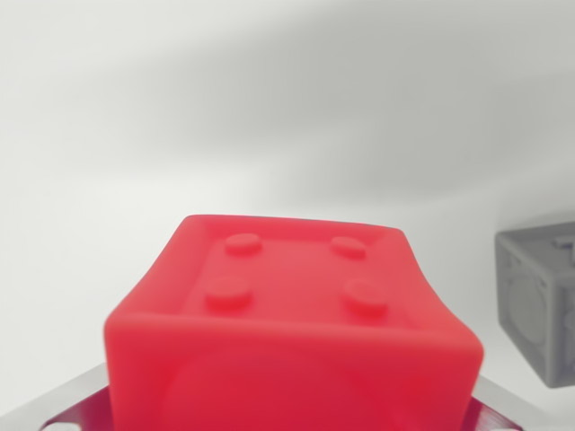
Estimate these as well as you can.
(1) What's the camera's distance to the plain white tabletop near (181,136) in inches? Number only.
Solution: 8.7
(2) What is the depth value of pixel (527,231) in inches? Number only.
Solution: 9.1
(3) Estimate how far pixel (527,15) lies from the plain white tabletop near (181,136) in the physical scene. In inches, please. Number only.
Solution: 6.6
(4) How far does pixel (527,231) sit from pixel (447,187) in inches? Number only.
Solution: 1.8
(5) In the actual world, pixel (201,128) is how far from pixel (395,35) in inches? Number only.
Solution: 3.9
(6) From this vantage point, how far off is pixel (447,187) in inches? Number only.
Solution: 8.9
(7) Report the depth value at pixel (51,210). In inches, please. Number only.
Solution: 9.2
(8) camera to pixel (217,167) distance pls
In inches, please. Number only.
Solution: 8.9
